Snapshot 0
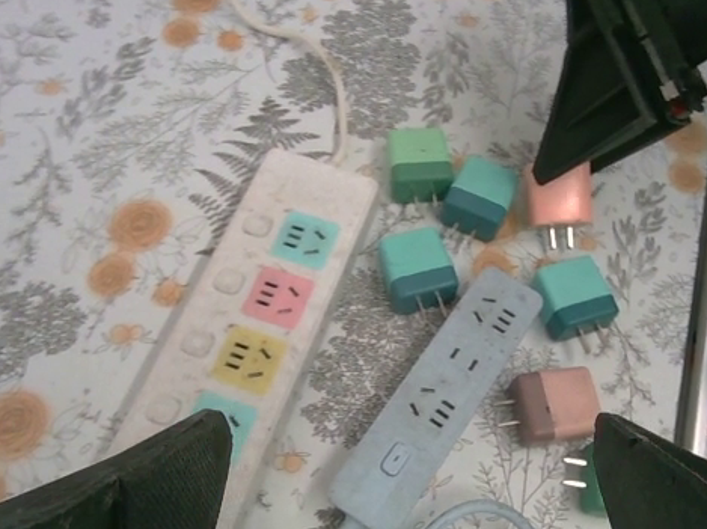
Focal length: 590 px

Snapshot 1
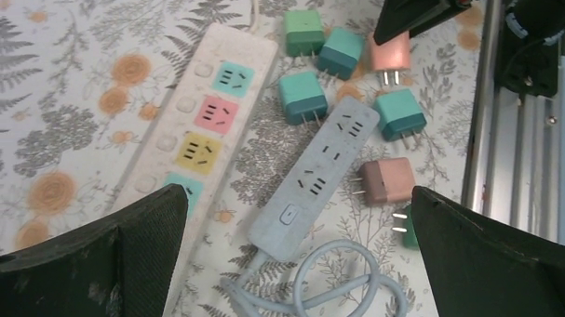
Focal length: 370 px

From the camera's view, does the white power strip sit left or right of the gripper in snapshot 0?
Left
